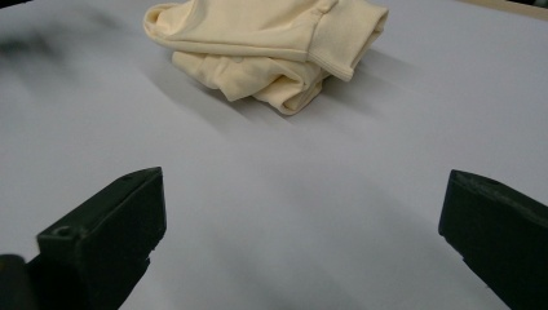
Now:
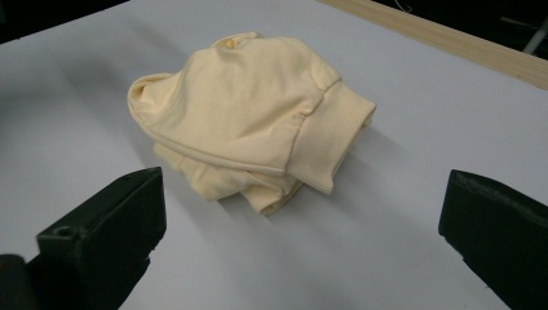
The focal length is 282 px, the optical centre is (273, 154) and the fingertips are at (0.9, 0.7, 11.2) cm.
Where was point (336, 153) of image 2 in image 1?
[353, 47]
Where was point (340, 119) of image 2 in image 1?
[355, 20]
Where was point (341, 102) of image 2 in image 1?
[355, 6]
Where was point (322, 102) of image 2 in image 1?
[338, 3]
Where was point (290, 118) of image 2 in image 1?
[308, 13]
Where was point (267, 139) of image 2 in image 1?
[288, 29]
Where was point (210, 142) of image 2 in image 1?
[232, 33]
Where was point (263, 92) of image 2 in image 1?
out of view
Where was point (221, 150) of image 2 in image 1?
[244, 38]
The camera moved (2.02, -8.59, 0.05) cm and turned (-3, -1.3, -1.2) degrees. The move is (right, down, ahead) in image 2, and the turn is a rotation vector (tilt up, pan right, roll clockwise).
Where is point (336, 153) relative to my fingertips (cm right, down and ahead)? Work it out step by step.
Match in image 1: (353, 47)
Lens distortion: small
Corrected for the turn = (353, 47) rotated by (3, 1.3, 1.2) degrees = (364, 31)
Disparity in y = 31 - 153 = -122 px
Pixels from centre = 31 - 154 = -123 px
Depth = (focal length * move down - pixels from centre * move ahead) / disparity = (282 * (-8.59) - (-123) * 0.05) / (-122) = (-2422.38 - (-6.15)) / (-122) = -2416.23 / (-122) = 19.8 cm
Right of the camera = (x - centre x) * depth / focal length = (336 - 273) * 19.8 / 282 = 4.4 cm
Down from the camera = (y - centre y) * depth / focal length = (153 - 154) * 19.8 / 282 = -0.1 cm
Offset = (right, down, depth) - fingertips = (4.4, -0.1, 19.8) - (0.9, 0.7, 11.2) = (3.5, -0.8, 8.6) cm
Between the fingers? no
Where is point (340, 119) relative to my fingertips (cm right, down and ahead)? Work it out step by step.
Match in image 1: (355, 20)
Lens distortion: small
Corrected for the turn = (355, 20) rotated by (3, 1.3, 1.2) degrees = (367, 2)
Disparity in y = 2 - 119 = -117 px
Pixels from centre = 2 - 154 = -152 px
Depth = (focal length * move down - pixels from centre * move ahead) / disparity = (282 * (-8.59) - (-152) * 0.05) / (-117) = (-2422.38 - (-7.6)) / (-117) = -2414.78 / (-117) = 20.6 cm
Right of the camera = (x - centre x) * depth / focal length = (340 - 273) * 20.6 / 282 = 4.9 cm
Down from the camera = (y - centre y) * depth / focal length = (119 - 154) * 20.6 / 282 = -2.6 cm
Offset = (right, down, depth) - fingertips = (4.9, -2.6, 20.6) - (0.9, 0.7, 11.2) = (4.0, -3.3, 9.4) cm
Between the fingers? no
